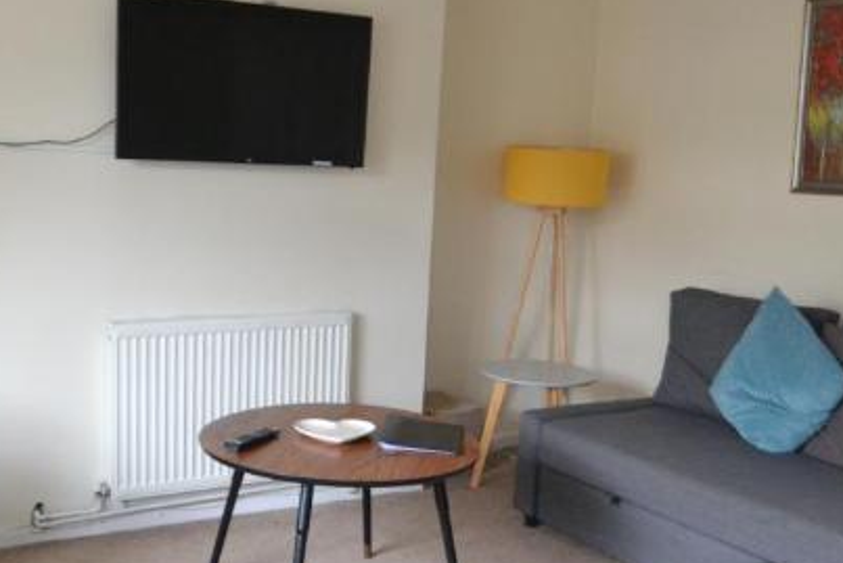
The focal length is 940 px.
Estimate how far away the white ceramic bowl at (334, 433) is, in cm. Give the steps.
Edge pixels: (292, 428), (376, 429)
Physical size ~ 26.4 cm
Size in pixels = sqrt((376 - 292)**2 + (429 - 428)**2) = 84 px
Depth = focal length * physical size / size in pixels = 940 * 26.4 / 84 = 295.4 cm
